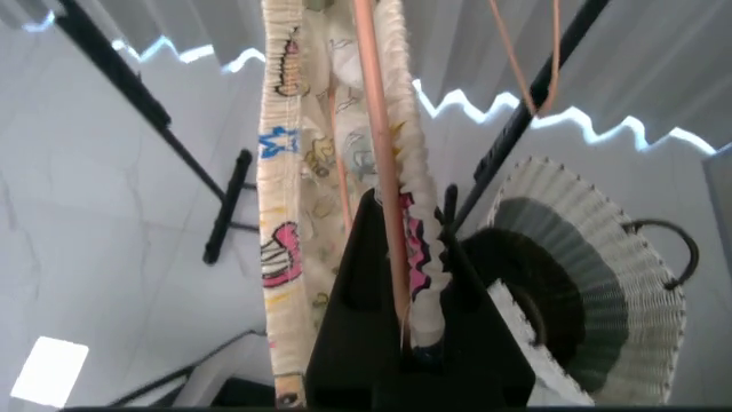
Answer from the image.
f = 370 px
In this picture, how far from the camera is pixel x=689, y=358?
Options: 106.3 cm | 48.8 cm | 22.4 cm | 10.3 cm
106.3 cm
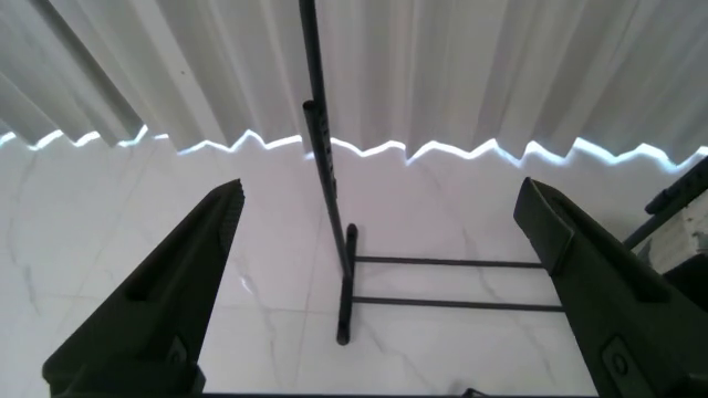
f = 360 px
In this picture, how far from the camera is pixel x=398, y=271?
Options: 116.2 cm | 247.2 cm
116.2 cm
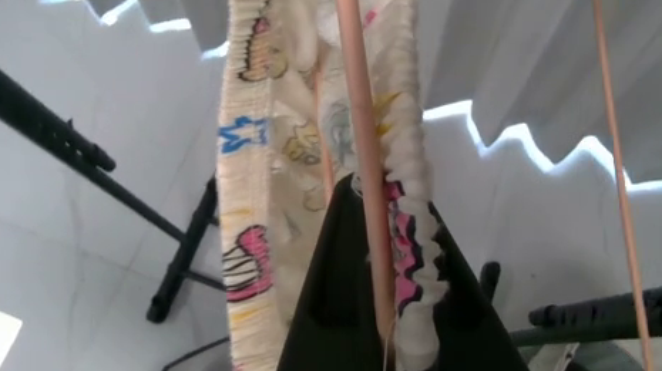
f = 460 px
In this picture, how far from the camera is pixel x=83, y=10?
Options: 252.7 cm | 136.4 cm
136.4 cm
